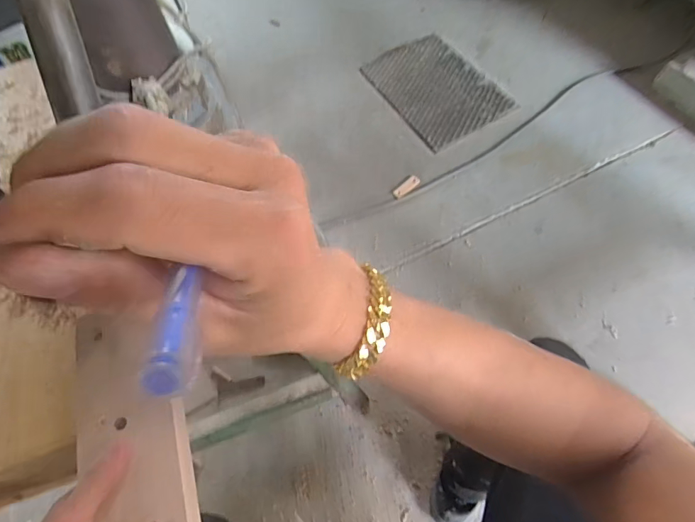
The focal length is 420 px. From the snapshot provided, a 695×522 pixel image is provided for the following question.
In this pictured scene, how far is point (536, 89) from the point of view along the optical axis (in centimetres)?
128.7

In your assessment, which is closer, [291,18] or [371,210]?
[371,210]

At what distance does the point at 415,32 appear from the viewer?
158.3cm

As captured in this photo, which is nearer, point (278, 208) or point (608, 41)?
point (278, 208)

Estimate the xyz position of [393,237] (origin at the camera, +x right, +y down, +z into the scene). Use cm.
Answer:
(11.8, -6.0, 106.3)

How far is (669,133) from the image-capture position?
113.5 cm

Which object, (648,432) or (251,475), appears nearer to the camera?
(648,432)

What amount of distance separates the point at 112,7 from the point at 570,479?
1.448 ft

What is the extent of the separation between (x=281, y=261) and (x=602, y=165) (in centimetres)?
123.4

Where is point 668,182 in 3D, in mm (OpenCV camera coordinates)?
(797, -195, 1042)

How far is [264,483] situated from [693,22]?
1.608 metres

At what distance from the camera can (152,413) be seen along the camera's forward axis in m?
0.319

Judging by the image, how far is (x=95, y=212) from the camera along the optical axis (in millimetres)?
91

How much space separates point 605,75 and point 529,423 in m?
1.434

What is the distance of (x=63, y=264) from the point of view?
0.095 m

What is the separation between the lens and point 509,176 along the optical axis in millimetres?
1126

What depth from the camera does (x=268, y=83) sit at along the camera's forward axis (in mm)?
1378

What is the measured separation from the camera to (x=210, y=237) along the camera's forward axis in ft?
0.335

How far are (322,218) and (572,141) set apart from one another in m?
0.739

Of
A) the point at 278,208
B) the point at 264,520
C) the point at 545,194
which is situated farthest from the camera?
the point at 545,194

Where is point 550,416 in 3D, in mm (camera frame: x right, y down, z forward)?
(105, 81, 217)

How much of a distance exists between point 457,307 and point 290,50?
1242mm

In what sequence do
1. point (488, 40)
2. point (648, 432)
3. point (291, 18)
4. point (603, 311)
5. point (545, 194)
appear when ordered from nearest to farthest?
point (648, 432)
point (603, 311)
point (545, 194)
point (488, 40)
point (291, 18)
